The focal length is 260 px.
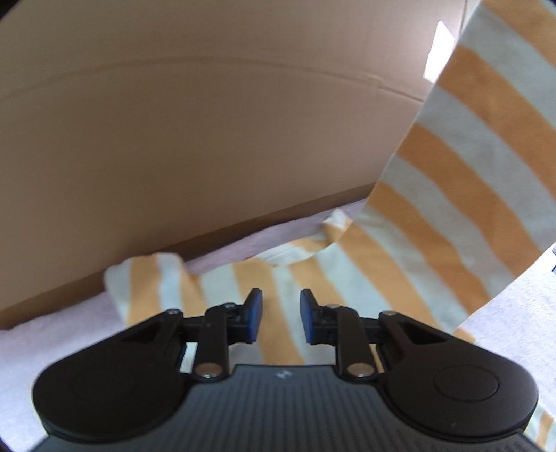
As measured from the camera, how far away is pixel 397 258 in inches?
7.10

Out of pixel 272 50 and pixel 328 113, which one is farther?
pixel 328 113

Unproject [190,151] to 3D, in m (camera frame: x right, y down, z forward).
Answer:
(-0.059, -0.050, 0.150)

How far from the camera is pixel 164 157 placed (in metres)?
0.139

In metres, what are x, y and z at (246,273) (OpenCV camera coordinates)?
(-0.027, 0.029, 0.177)

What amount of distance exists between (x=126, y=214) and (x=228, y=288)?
8.4 centimetres

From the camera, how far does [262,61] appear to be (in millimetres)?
134

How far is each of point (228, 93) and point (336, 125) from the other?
0.379ft

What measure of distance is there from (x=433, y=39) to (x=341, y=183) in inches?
8.89

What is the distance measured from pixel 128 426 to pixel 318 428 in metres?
0.039

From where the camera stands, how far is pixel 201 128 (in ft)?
0.470

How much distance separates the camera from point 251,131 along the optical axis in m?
0.169

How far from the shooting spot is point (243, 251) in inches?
7.86

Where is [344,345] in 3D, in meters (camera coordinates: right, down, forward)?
(0.018, 0.034, 0.072)

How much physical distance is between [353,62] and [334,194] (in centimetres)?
16.2

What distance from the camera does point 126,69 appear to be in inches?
3.51

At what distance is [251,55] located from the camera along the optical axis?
0.127 m

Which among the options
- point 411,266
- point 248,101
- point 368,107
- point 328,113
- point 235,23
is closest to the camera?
point 235,23

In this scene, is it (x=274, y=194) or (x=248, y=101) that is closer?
(x=248, y=101)

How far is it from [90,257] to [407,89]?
0.346 m

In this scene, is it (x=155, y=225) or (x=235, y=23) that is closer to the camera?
(x=235, y=23)

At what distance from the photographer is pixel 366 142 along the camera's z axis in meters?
0.269

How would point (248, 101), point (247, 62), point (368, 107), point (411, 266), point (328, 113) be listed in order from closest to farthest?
point (247, 62)
point (248, 101)
point (411, 266)
point (328, 113)
point (368, 107)
